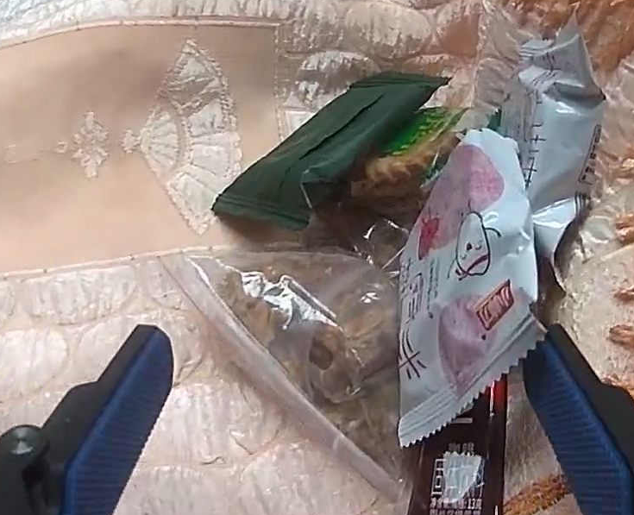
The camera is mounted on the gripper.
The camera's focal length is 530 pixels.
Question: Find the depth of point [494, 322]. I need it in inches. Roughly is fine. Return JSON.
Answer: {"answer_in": 4}

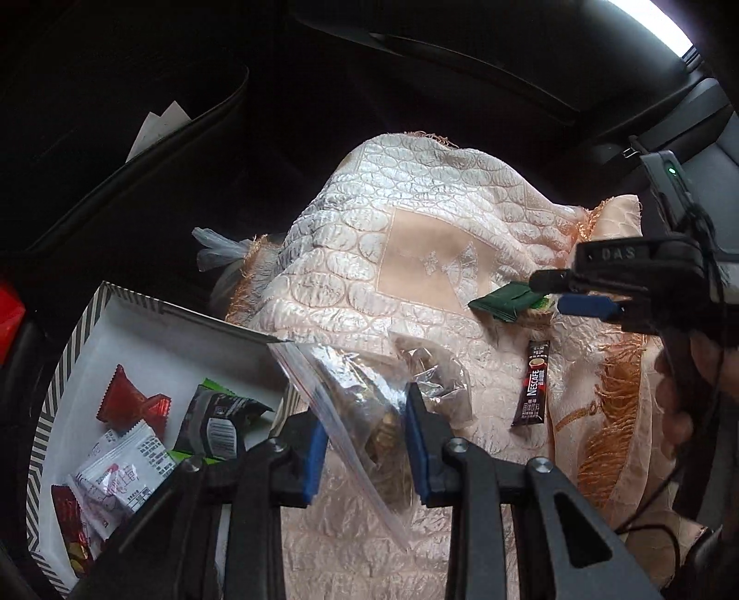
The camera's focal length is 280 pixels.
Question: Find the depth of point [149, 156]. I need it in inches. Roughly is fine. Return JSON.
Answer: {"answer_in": 8}

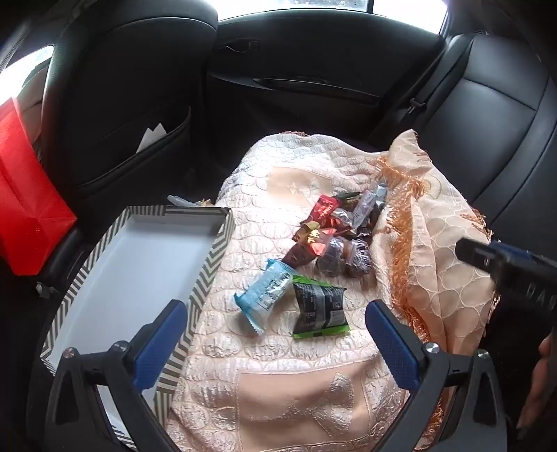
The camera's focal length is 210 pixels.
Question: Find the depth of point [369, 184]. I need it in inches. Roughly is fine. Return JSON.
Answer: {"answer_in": 18}

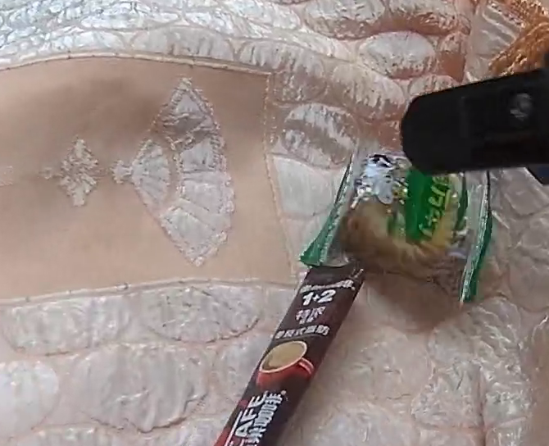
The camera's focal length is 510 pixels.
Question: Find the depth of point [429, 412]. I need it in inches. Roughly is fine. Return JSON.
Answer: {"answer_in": 6}

